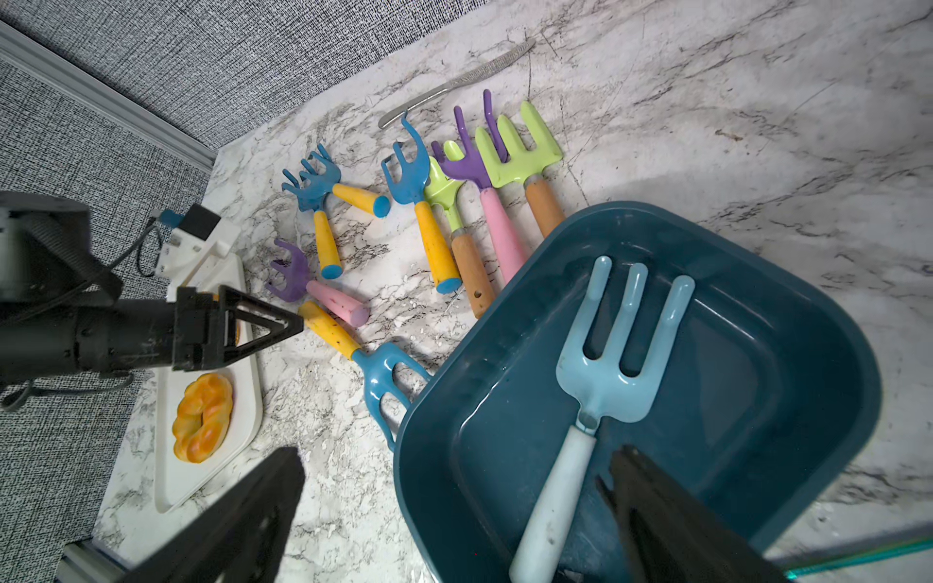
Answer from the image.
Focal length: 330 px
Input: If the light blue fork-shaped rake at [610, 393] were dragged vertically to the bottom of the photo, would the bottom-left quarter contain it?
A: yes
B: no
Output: B
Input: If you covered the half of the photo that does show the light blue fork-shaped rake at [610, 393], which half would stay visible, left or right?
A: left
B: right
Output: A
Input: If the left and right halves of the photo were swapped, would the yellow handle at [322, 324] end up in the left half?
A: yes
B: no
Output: B
